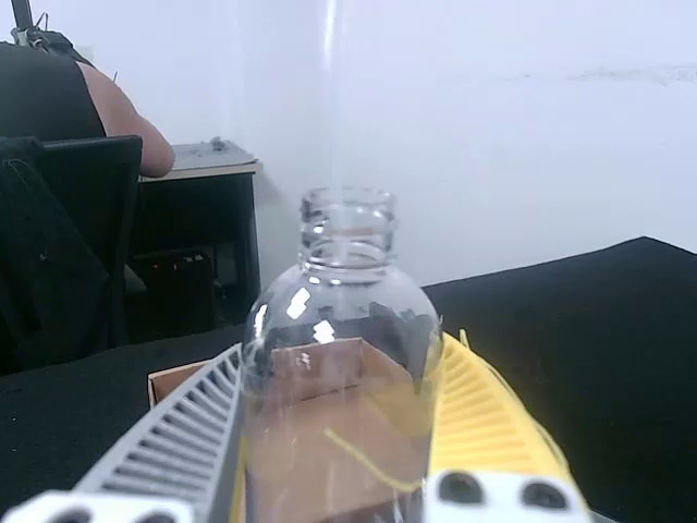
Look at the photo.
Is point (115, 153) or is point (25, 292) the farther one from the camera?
point (115, 153)
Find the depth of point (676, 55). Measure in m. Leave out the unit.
0.716
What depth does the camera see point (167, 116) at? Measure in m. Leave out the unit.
1.854
